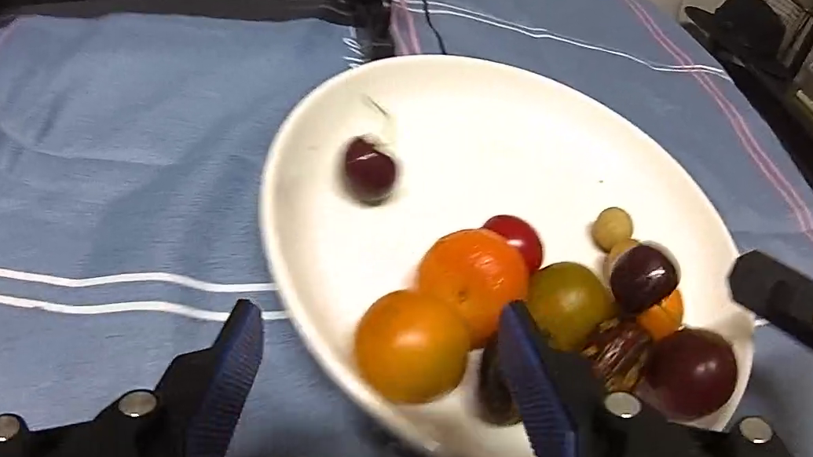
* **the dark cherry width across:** 0.03m
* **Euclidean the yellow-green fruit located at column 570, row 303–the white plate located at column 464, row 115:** 0.15m
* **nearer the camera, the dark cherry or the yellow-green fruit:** the yellow-green fruit
